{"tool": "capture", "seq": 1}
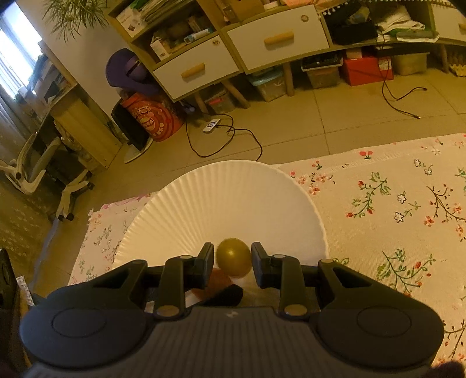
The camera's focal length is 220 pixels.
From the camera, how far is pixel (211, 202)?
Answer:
In this image, the depth of pixel (211, 202) is roughly 21.8 cm.
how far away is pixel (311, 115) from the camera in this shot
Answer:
In this image, the depth of pixel (311, 115) is roughly 75.4 cm.
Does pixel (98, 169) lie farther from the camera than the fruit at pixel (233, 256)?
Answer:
yes
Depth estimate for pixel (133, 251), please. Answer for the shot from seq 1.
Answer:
Relative to the camera, pixel (133, 251) sits at a depth of 21.6 cm.
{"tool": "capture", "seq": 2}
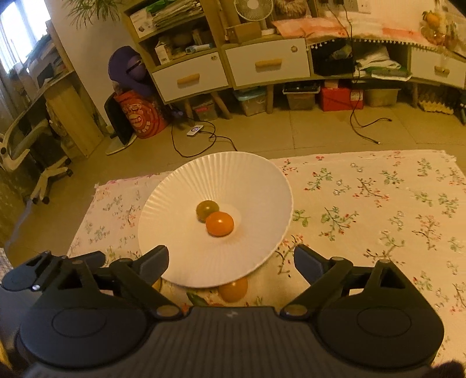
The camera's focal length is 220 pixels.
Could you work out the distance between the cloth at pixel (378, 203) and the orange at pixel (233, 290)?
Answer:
Straight-line distance, the cloth at pixel (378, 203) to the orange at pixel (233, 290): 21.7 cm.
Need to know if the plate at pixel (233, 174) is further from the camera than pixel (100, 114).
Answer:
no
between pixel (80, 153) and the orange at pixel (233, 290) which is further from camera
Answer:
Ranking pixel (80, 153) and the orange at pixel (233, 290) by depth, the farther comes out as pixel (80, 153).
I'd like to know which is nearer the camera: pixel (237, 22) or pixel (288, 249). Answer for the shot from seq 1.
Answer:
When pixel (237, 22) and pixel (288, 249) are compared by distance to the camera, the closer is pixel (288, 249).
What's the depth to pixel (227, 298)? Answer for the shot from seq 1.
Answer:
By my estimate, pixel (227, 298) is 14.4 cm from the camera.
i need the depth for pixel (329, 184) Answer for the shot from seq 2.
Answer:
Pixel (329, 184) has a depth from the camera of 29.0 cm.
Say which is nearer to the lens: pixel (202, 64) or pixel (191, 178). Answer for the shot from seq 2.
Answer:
From the camera's viewpoint, the closer of pixel (202, 64) and pixel (191, 178) is pixel (191, 178).
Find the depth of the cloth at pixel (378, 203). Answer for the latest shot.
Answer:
The distance from the camera to the cloth at pixel (378, 203) comes out to 24.3 cm.
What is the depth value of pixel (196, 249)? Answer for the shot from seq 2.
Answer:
From the lens, pixel (196, 249) is about 27.2 cm away.
